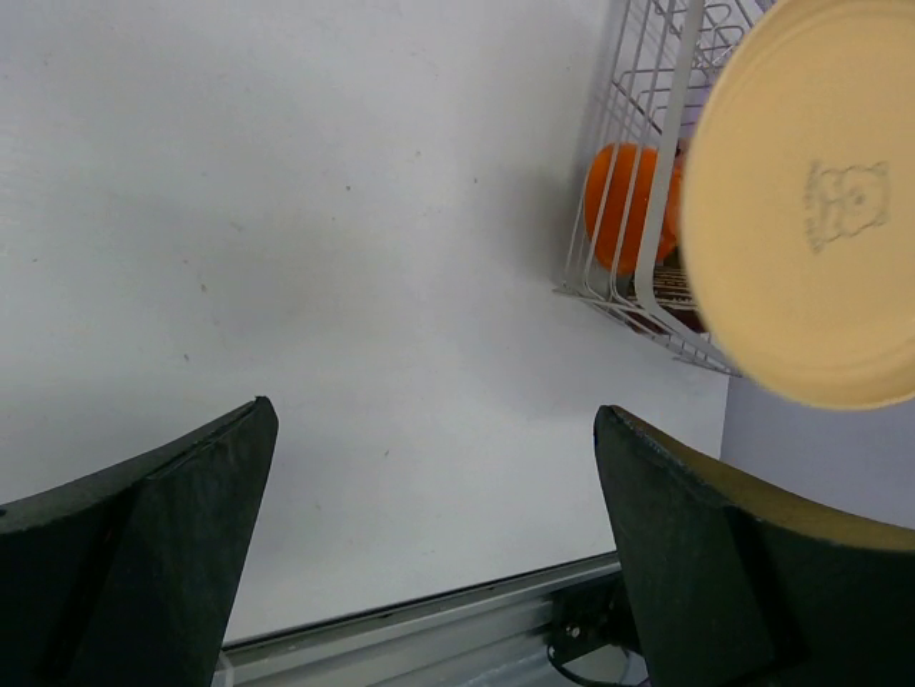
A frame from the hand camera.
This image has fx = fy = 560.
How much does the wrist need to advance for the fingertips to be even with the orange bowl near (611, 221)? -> 29.4 cm
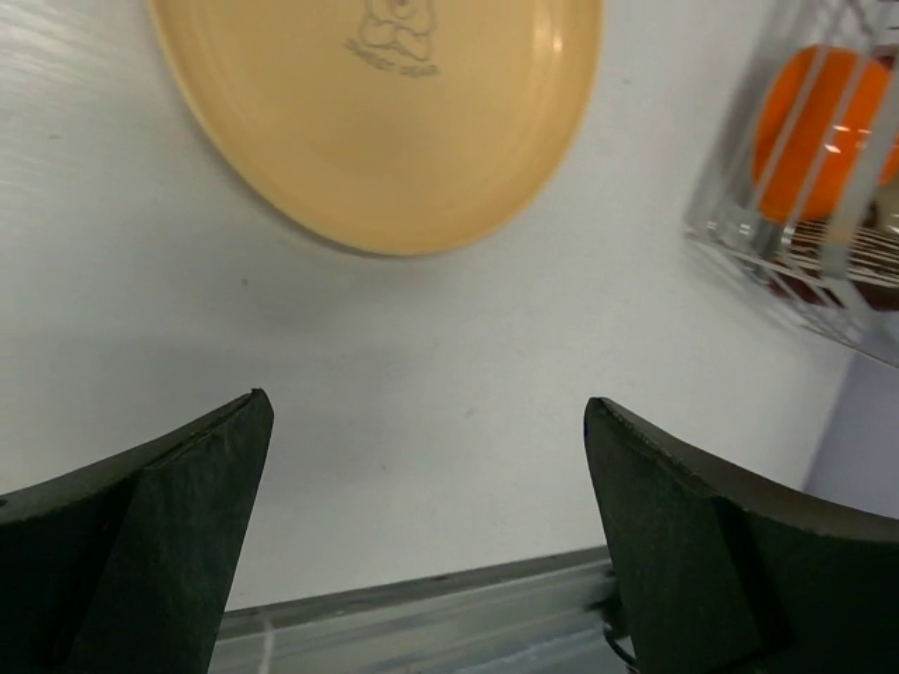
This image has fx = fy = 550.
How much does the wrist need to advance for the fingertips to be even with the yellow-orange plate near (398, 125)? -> 14.9 cm
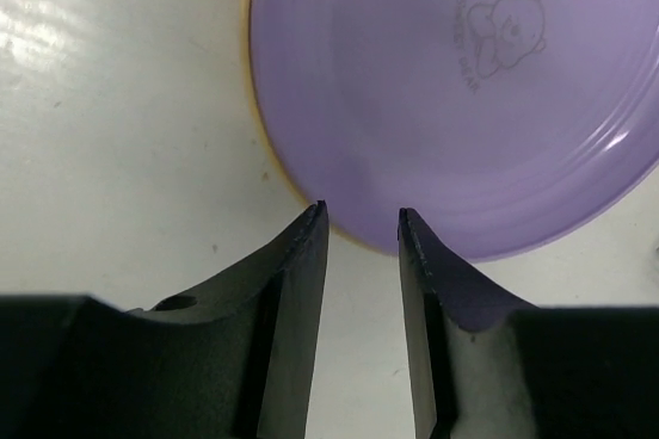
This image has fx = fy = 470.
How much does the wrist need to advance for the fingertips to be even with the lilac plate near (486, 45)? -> 7.6 cm
